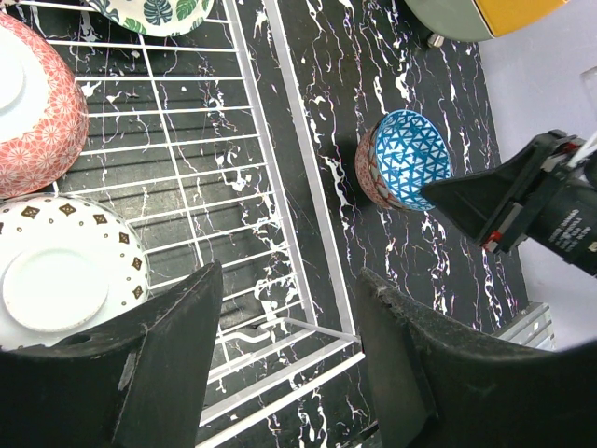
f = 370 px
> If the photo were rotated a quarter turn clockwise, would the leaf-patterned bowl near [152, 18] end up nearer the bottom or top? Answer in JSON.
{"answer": "top"}
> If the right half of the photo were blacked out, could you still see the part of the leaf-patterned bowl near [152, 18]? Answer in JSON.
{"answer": "yes"}
